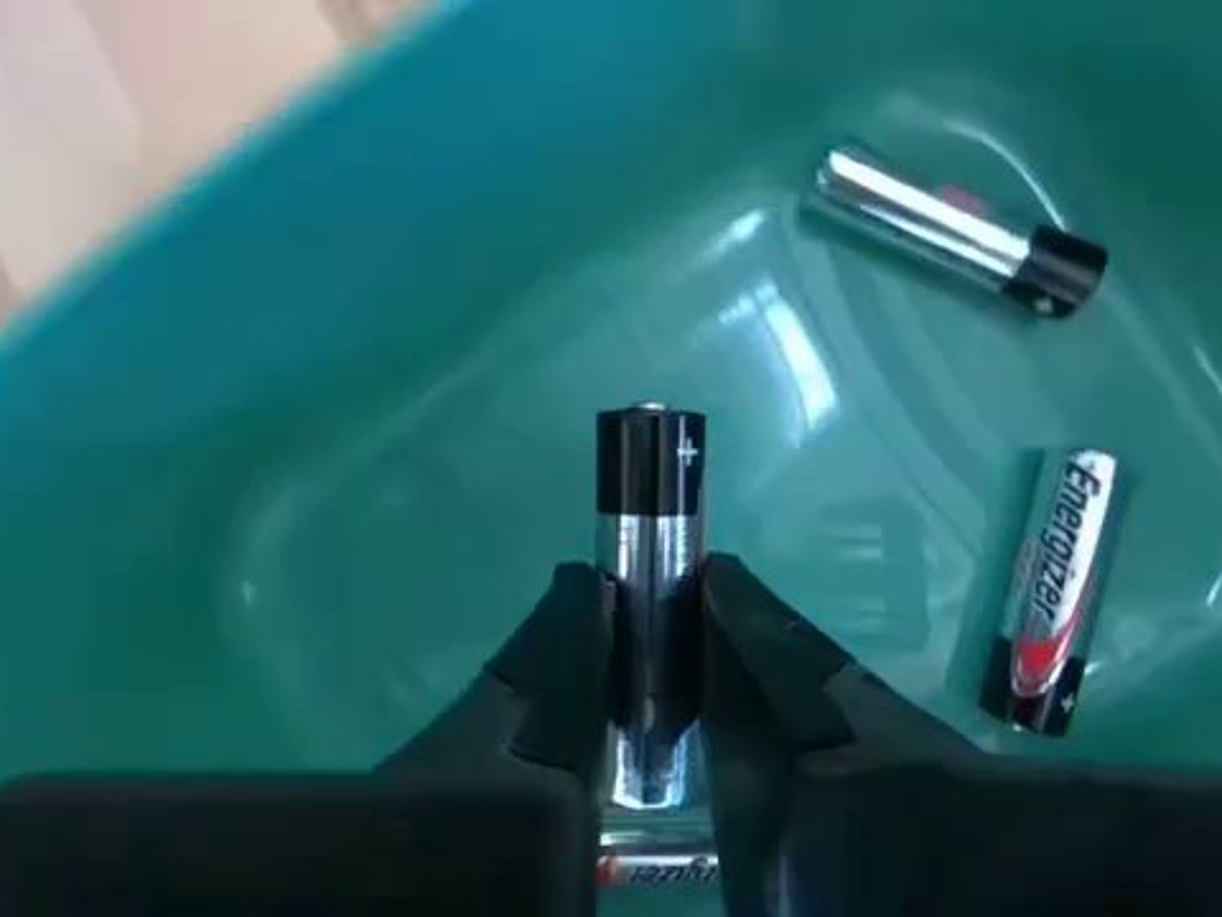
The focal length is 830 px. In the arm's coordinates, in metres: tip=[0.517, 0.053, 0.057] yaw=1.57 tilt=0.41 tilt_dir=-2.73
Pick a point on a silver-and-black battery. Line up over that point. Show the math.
Silver-and-black battery: at (650, 436)
Going straight down, the gripper lands at: (619, 607)
Gap right in the image: about 0.004 m
Gap up in the image: about 0.022 m
Image right, in the arm's axes = (cos(yaw), sin(yaw)) = (cos(1.57), sin(1.57)) = (0.001, 1.000)
Image up, in the arm's axes = (-sin(yaw), cos(yaw)) = (-1.000, 0.001)
Move = gap right * image right + gap up * image up = 0.004 * (0.001, 1.000) + 0.022 * (-1.000, 0.001) = (-0.022, 0.004) m
Goal = tip + move = (0.517, 0.053) + (-0.022, 0.004) = (0.495, 0.057) m
Distance to move = sqrt((-0.022)^2 + 0.004^2) = 0.022 m
Lined up already (within 0.02 m)? 0.022 >= 0.02, so no
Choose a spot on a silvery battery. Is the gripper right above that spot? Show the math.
Silvery battery: at (1047, 632)
Going straight down, the gripper lands at: (619, 607)
Gap right in the image: about 0.071 m
Gap up in the image: about -0.010 m
Image right, in the arm's axes = (cos(yaw), sin(yaw)) = (cos(1.57), sin(1.57)) = (0.001, 1.000)
Image up, in the arm's axes = (-sin(yaw), cos(yaw)) = (-1.000, 0.001)
Move = gap right * image right + gap up * image up = 0.071 * (0.001, 1.000) + (-0.010) * (-1.000, 0.001) = (0.010, 0.071) m
Goal = tip + move = (0.517, 0.053) + (0.010, 0.071) = (0.527, 0.124) m
Distance to move = sqrt(0.010^2 + 0.071^2) = 0.072 m
Lined up (within 0.02 m)? 0.072 >= 0.02, so no
